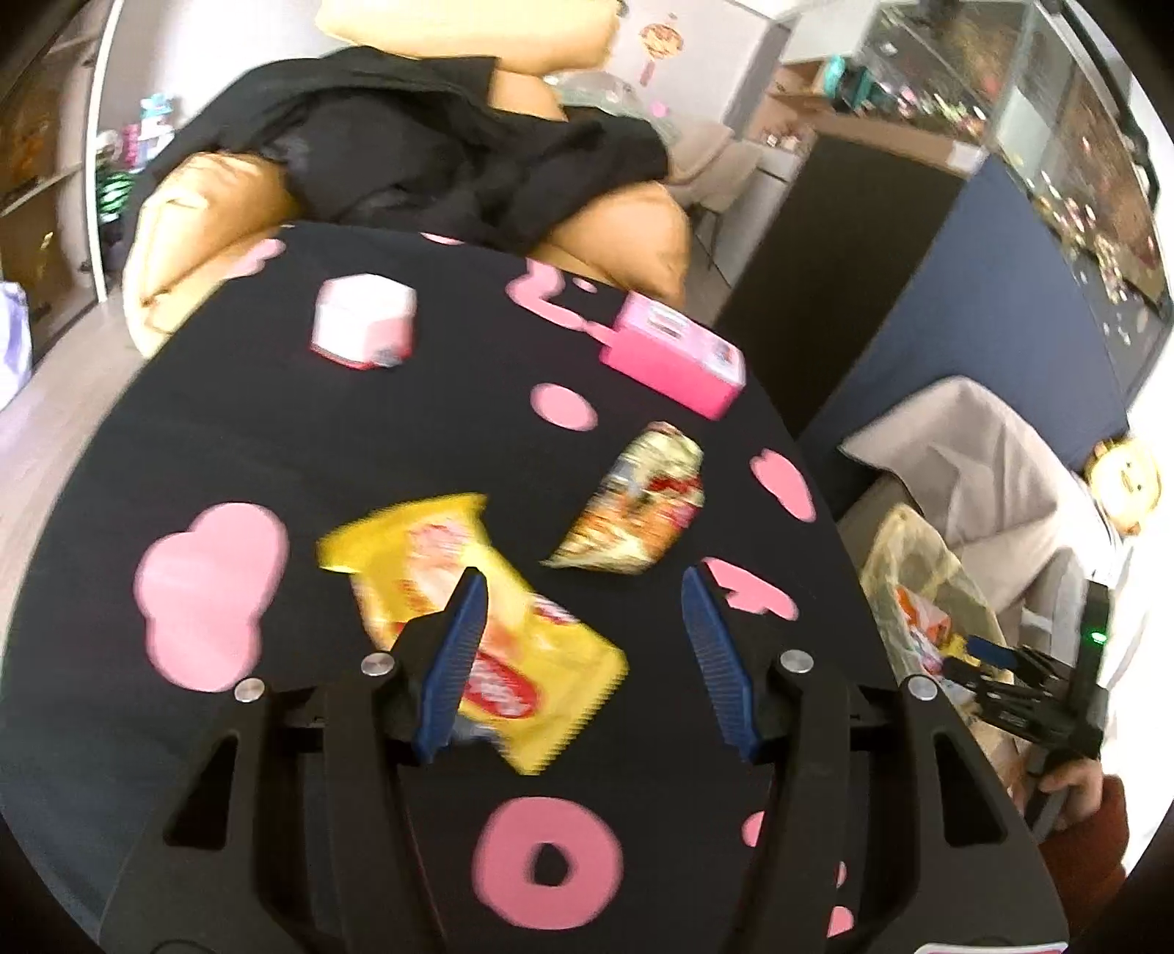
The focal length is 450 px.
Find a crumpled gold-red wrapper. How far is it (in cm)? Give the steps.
Pixel: (634, 503)
Opposite edges: (598, 488), (674, 542)
Apparent size = √((674 − 598)² + (542 − 488)²) = 93 px
True size ≈ 4.9 cm
Depth = focal length × true size / apparent size = 450 × 4.9 / 93 = 23.7 cm
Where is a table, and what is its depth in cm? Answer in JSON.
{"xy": [219, 439], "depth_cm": 18.0}
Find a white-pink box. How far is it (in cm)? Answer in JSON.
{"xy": [364, 326], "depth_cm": 23.8}
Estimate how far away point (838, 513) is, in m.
0.654
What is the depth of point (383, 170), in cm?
40.2
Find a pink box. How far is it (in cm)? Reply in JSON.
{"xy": [672, 352], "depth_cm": 34.3}
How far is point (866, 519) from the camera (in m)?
0.592
